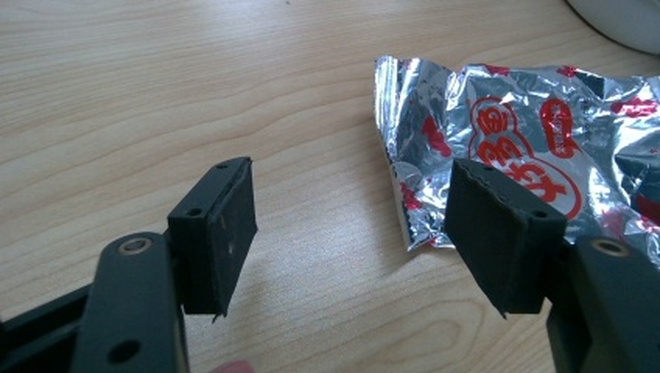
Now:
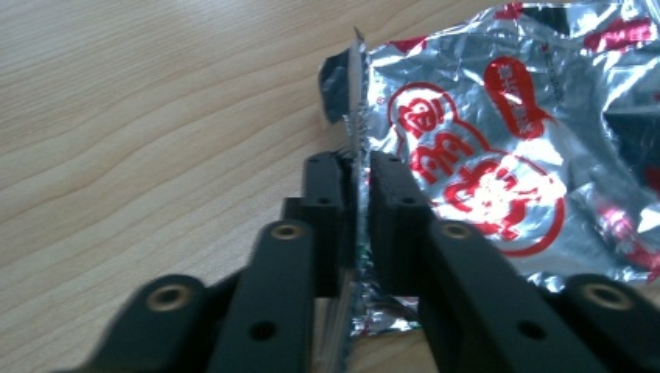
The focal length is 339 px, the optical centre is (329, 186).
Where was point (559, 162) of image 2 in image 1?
[580, 176]
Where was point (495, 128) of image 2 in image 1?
[540, 144]
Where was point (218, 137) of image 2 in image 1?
[341, 119]
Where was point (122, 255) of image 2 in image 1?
[276, 186]
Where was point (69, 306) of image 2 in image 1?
hidden
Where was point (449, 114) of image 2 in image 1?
[511, 125]
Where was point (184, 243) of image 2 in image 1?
[320, 185]
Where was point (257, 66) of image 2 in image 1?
[367, 75]
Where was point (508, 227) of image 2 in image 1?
hidden
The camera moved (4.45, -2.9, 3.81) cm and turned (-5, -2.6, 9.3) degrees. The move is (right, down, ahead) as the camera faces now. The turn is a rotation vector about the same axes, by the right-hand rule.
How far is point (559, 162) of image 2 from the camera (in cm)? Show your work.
In image 1: (580, 176)
Lens distortion: small
With the camera's turn undone = (580, 176) rotated by (5, 2.6, -9.3) degrees = (600, 102)
Parallax in y = 102 - 162 = -60 px
Pixels from centre = 102 - 186 = -84 px
Depth = (focal length * move down - pixels from centre * move ahead) / parallax = (339 * (-2.9) - (-84) * 3.81) / (-60) = (-983.1 - (-320.04)) / (-60) = -663.06 / (-60) = 11.1 cm
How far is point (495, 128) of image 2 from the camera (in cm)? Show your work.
In image 1: (540, 144)
Lens distortion: small
With the camera's turn undone = (540, 144) rotated by (5, 2.6, -9.3) degrees = (554, 75)
Parallax in x = 554 - 495 = 59 px
Pixels from centre = 554 - 329 = 225 px
Depth = (focal length * move right - pixels from centre * move ahead) / parallax = (339 * 4.45 - 225 * 3.81) / 59 = (1508.55 - 857.25) / 59 = 651.3 / 59 = 11.0 cm
